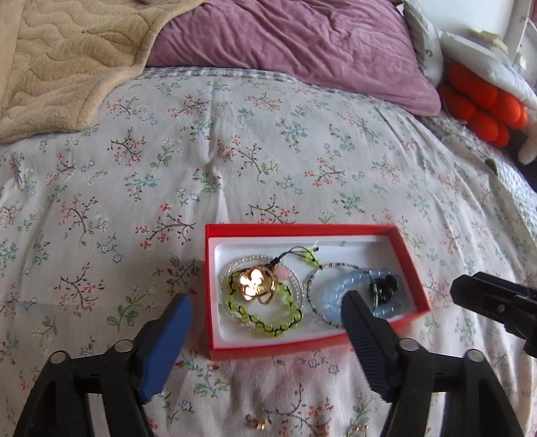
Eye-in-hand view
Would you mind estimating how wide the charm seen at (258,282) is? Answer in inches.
1.1 in
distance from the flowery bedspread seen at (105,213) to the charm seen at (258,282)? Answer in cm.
18.3 cm
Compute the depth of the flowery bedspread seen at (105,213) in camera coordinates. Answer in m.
0.223 m
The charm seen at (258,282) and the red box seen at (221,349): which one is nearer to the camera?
The red box
